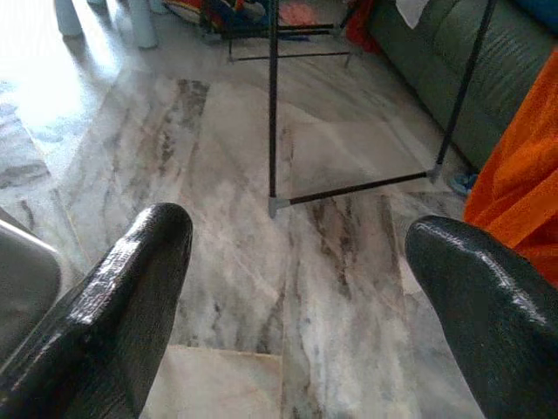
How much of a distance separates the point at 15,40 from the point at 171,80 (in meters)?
0.510

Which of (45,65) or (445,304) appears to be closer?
(445,304)

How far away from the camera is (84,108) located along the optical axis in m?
1.037

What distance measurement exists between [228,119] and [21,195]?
586 mm

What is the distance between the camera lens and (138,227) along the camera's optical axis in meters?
0.082

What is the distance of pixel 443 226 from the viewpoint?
0.298 feet

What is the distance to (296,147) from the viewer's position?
3.578 feet

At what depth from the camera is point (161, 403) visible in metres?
0.676

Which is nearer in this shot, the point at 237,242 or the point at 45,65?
the point at 237,242

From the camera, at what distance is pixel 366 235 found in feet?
3.160

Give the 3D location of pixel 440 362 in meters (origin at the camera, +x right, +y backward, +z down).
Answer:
(0.363, -0.814, 0.347)

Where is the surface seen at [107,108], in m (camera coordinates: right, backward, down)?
(-0.521, -1.052, -0.307)

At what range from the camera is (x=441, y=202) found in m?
1.079

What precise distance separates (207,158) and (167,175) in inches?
4.73

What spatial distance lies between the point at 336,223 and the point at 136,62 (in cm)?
85.6

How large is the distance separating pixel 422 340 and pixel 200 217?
2.010 ft

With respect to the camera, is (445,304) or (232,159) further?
(232,159)

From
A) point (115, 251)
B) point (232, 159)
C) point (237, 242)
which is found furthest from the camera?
point (232, 159)

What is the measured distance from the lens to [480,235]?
0.080m

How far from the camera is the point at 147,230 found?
8.1cm

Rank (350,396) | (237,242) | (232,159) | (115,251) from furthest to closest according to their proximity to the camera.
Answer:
(232,159)
(237,242)
(350,396)
(115,251)

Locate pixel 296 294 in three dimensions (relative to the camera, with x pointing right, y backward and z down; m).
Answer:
(0.034, -0.837, 0.196)

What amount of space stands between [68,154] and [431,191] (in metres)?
1.048
